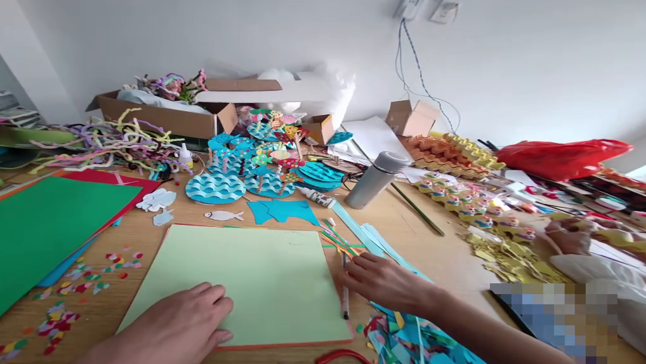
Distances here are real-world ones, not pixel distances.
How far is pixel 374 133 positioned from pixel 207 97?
72.3cm

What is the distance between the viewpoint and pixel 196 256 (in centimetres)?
31.2

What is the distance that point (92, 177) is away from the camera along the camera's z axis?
0.341 meters

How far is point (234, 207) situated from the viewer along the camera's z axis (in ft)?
1.414

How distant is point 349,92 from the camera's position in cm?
93.0

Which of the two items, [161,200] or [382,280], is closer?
[382,280]

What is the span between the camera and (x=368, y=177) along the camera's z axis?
527 mm

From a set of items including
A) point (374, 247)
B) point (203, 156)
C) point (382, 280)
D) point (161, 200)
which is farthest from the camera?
point (203, 156)

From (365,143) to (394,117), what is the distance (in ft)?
1.203

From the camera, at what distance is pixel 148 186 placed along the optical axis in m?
0.372

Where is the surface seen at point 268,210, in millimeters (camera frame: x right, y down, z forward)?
(-130, 92, 460)

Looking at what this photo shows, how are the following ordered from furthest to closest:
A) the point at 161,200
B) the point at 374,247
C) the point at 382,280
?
the point at 374,247, the point at 161,200, the point at 382,280

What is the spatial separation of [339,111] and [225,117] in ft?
2.004

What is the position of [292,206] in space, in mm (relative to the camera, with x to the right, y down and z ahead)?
(-78, 81, 500)

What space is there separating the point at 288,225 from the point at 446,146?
880mm

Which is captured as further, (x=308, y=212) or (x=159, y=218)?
(x=308, y=212)

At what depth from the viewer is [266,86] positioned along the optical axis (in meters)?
0.697

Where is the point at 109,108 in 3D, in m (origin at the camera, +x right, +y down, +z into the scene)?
(-0.575, -0.264, 0.405)

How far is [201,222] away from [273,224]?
153 mm

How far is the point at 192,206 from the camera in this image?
0.392m

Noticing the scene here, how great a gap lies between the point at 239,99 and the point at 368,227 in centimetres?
67.1

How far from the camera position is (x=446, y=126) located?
138.3cm

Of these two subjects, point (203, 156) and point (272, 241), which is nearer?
point (272, 241)
